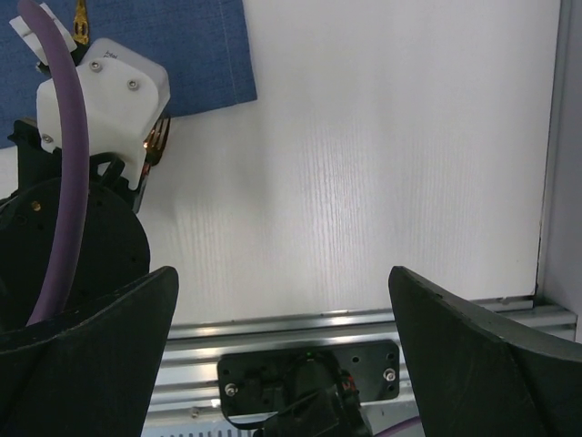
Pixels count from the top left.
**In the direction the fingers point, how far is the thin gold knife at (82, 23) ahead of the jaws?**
The thin gold knife at (82, 23) is 254 mm ahead.

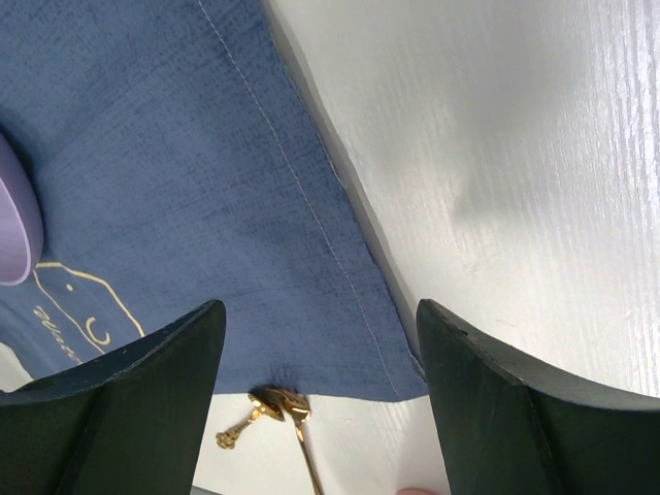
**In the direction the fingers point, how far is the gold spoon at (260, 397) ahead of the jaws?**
The gold spoon at (260, 397) is 32 mm ahead.

